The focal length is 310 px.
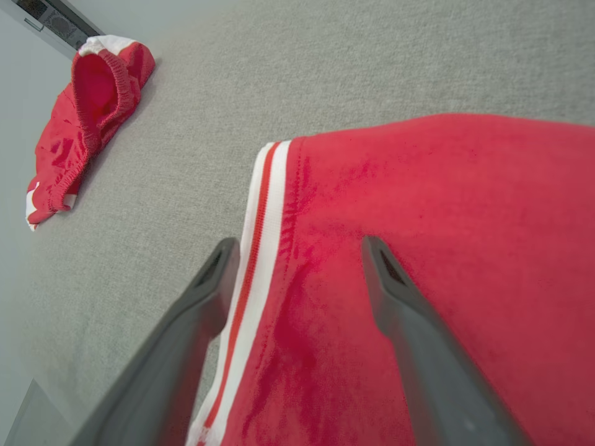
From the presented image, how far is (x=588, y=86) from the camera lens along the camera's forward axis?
5.11 inches

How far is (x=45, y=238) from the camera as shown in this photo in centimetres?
36.2

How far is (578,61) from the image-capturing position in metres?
0.14

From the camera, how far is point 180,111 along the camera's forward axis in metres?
0.29

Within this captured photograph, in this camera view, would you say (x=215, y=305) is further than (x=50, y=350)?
No

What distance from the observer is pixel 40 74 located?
0.68m

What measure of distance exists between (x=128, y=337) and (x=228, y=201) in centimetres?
12.7

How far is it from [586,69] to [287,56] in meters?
0.19

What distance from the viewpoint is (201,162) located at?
24.2 centimetres

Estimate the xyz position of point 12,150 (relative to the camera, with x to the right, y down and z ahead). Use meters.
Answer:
(-0.655, -0.166, 0.661)

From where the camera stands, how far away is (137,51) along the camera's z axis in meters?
0.34

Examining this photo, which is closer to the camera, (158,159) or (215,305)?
(215,305)

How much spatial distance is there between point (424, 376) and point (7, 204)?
3.052 feet

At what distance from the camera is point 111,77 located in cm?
33.4

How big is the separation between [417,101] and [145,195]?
0.745 feet

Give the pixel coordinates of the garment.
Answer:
(512, 217)

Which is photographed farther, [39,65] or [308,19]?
[39,65]

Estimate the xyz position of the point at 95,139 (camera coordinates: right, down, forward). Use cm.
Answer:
(-22.8, -9.5, 33.5)
